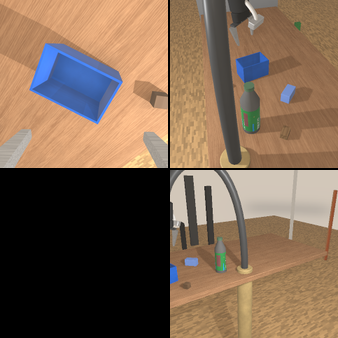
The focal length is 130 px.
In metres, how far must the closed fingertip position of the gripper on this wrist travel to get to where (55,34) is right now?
0.23

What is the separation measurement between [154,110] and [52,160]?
292 millimetres

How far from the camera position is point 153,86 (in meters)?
0.27

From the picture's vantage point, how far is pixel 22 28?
0.918ft

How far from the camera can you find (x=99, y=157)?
33.8cm

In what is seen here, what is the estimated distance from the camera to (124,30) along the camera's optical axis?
0.25 meters

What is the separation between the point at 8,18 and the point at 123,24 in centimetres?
23.2

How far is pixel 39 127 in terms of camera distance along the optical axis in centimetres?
34.3

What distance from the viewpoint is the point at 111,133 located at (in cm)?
31.3

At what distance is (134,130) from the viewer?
30.1cm

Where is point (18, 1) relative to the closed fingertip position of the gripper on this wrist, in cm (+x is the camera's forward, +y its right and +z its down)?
(17.3, -13.0, -19.6)

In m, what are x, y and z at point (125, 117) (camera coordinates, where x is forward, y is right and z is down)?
(0.296, 0.093, 0.074)

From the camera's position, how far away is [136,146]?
1.021 ft

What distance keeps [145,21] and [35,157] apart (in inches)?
16.59

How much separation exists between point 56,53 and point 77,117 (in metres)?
0.15

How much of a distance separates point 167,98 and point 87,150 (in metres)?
0.22

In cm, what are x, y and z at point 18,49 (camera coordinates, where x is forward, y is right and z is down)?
(29.4, -14.1, -7.4)

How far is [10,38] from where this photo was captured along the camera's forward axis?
0.952 ft

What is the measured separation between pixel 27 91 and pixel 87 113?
168mm

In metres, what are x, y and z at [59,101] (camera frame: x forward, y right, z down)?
(0.225, -0.041, 0.029)
